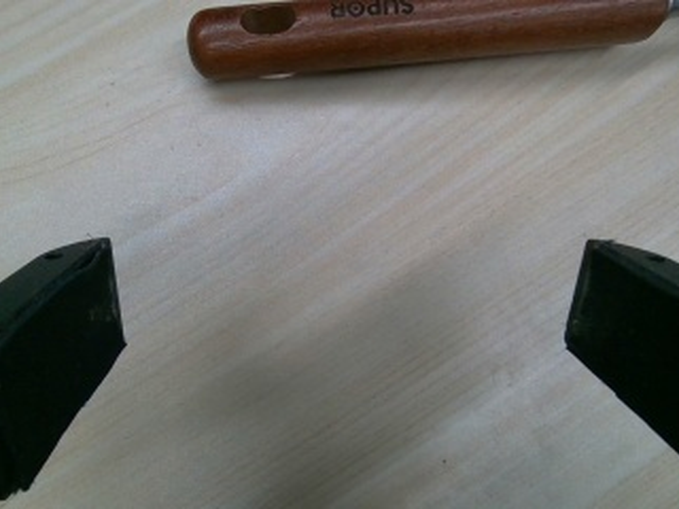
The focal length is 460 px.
(1) How much distance separates the camera from the spot at pixel <425, 425>?
Solution: Roughly 0.128 m.
(2) From this vantage point, how far off is the spot at pixel <1, 448>?
Solution: Roughly 0.059 m.
(3) Range to the spot at pixel <374, 293>?
Solution: Roughly 0.133 m.
(4) Estimate, in the real 3D scene, the distance from the spot at pixel <393, 382> to the spot at pixel <374, 293>.
Solution: Roughly 0.025 m.
(5) Measure the spot at pixel <533, 444> to the spot at pixel <51, 232>, straight line.
Solution: Roughly 0.149 m.
(6) distance from the spot at pixel <425, 425> to the spot at pixel <1, 448>?
Solution: Roughly 0.100 m.
(7) The spot at pixel <533, 444> is how far from the camera?
Solution: Roughly 0.129 m.
